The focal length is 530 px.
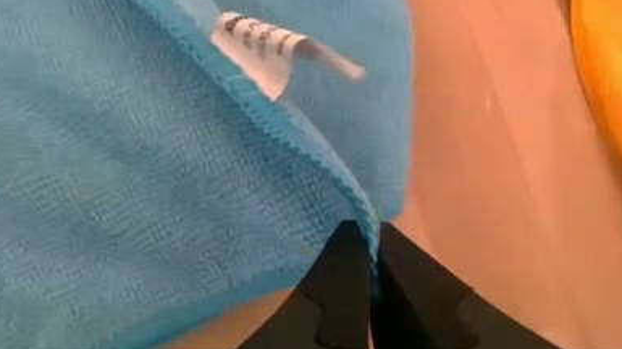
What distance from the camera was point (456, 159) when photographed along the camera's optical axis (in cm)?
18.3

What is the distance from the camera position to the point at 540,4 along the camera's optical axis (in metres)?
0.207

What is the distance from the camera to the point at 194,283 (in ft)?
0.462

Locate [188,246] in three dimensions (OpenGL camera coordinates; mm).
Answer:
(-32, -19, -141)

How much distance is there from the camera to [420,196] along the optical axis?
6.95 inches

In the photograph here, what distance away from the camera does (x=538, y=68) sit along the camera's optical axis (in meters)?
0.200

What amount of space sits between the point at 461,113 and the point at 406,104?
0.027m

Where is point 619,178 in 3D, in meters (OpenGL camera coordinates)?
(0.122, -0.002, -0.202)

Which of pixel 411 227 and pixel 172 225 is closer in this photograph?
pixel 172 225

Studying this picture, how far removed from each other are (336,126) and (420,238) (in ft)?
0.153

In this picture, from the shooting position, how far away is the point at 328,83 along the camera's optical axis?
0.167 metres

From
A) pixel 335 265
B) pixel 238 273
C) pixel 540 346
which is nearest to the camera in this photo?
pixel 540 346

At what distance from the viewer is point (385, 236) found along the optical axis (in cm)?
9.2

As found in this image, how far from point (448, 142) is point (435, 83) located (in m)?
0.022

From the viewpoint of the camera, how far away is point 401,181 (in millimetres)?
168

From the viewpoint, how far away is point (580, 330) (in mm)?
185

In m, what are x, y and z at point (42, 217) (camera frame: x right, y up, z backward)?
(-0.069, -0.011, -0.138)

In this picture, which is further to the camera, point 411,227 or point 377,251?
point 411,227

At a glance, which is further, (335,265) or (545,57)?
(545,57)

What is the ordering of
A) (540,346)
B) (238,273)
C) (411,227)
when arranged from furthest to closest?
(411,227)
(238,273)
(540,346)

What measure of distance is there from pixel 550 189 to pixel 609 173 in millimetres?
31

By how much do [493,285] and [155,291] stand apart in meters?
0.110

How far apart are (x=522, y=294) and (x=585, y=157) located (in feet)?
0.201
